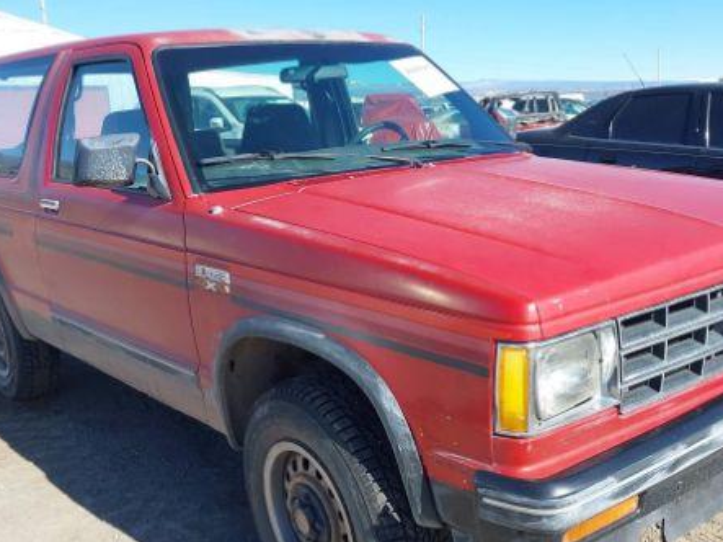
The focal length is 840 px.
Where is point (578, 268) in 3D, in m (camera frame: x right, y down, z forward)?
(0.57, -0.01, 2.20)

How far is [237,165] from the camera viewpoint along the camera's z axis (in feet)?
10.6

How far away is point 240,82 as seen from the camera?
3653mm

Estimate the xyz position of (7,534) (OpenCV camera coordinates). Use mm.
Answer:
(-1532, 1141, 3606)

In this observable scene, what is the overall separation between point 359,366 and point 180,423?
2624 millimetres

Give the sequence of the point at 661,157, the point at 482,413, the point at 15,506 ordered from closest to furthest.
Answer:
the point at 482,413 → the point at 15,506 → the point at 661,157

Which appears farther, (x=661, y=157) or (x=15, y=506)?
(x=661, y=157)

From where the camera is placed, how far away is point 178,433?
4601 mm

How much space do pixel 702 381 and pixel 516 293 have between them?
813mm

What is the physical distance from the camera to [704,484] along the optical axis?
248cm

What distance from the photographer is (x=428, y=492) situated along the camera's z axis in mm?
2303

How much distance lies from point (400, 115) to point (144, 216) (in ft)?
4.39

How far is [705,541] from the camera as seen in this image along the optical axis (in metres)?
3.16

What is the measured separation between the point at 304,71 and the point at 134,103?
2.55ft

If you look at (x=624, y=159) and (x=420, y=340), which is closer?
(x=420, y=340)

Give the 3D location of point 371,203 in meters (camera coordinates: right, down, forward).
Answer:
(0.03, -0.23, 2.85)

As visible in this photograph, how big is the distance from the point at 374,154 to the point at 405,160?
0.14 meters

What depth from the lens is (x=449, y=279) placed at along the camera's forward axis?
216 cm

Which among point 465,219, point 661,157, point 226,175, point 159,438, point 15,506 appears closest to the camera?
point 465,219

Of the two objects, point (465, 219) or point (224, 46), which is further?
point (224, 46)

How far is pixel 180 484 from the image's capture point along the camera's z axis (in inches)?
157

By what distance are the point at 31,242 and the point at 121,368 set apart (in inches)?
37.3

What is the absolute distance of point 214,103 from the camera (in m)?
3.49
